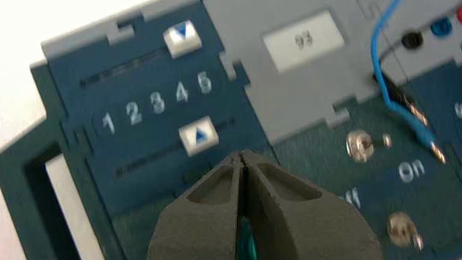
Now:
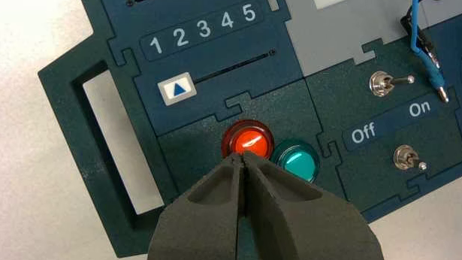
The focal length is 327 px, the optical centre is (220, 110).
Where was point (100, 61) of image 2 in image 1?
[53, 144]
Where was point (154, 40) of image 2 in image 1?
[106, 116]
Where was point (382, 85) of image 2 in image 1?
[360, 146]
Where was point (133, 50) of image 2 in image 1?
[85, 128]
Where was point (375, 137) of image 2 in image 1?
[362, 206]
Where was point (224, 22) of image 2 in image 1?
[178, 93]
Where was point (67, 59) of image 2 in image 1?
[20, 142]
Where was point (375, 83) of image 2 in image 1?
[352, 144]
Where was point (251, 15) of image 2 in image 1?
[206, 83]
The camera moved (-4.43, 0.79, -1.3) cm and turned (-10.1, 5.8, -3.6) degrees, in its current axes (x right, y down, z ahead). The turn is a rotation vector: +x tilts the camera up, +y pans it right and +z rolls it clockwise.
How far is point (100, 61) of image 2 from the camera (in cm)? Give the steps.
Same point in image 1: (53, 144)
Lens distortion: small
With the camera's turn undone = (53, 144) rotated by (10.1, -5.8, 3.6) degrees = (9, 74)
Parallax in x = 9 - 100 = -91 px
Pixels from centre = 9 - 220 = -211 px
Depth = (focal length × move right - pixels from centre × move ahead) / parallax = (327 × (-4.43) - (-211) × (-1.3)) / (-91) = (-1448.61 - 274.3) / (-91) = -1722.91 / (-91) = 18.9 cm
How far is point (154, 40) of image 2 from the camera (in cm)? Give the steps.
Same point in image 1: (106, 116)
Lens distortion: small
With the camera's turn undone = (106, 116) rotated by (10.1, -5.8, 3.6) degrees = (67, 48)
Parallax in x = 67 - 154 = -87 px
Pixels from centre = 67 - 220 = -153 px
Depth = (focal length × move right - pixels from centre × move ahead) / parallax = (327 × (-4.43) - (-153) × (-1.3)) / (-87) = (-1448.61 - 198.9) / (-87) = -1647.51 / (-87) = 18.9 cm
